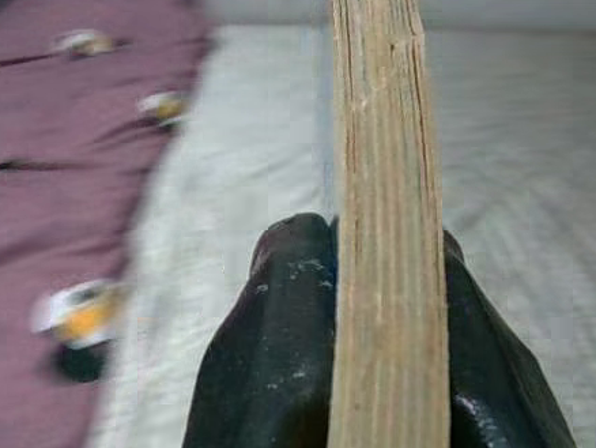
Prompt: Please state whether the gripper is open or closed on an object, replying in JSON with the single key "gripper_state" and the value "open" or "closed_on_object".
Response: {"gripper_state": "closed_on_object"}

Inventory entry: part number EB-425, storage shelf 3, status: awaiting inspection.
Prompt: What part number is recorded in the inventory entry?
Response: EB-425

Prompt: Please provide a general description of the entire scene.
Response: A long, tan item with lengthwise streaks rises through the image, with dark, glossy fingers on either side of it. Behind it lies a pale, wrinkled surface, and a purple area with white, yellow and dark patches is visible on the left. The background is blurred.

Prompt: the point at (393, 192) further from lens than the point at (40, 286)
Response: No.

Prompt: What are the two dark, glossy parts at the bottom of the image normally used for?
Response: Grasping and holding objects.

